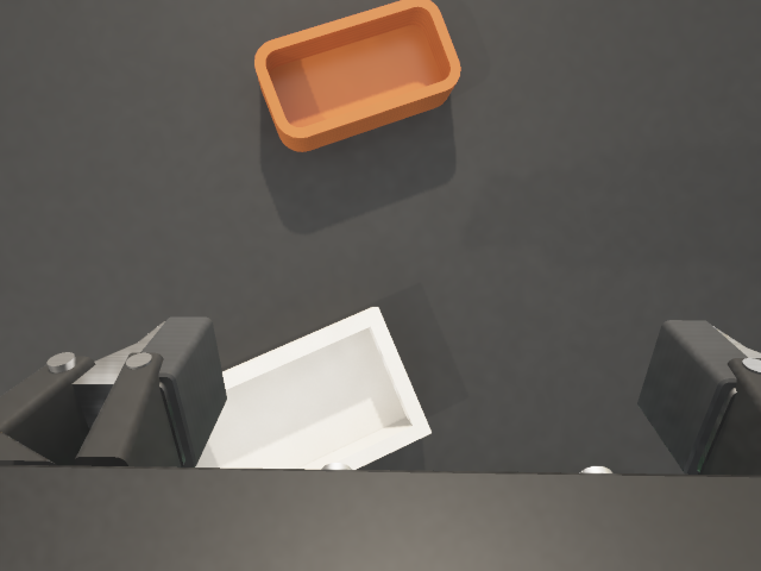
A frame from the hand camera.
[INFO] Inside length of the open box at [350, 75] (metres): 0.08
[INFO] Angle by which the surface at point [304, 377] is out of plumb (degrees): 90
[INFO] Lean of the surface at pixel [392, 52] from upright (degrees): 90
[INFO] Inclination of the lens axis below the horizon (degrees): 83
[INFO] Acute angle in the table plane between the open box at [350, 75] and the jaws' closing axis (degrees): 22
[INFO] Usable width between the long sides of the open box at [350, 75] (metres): 0.03
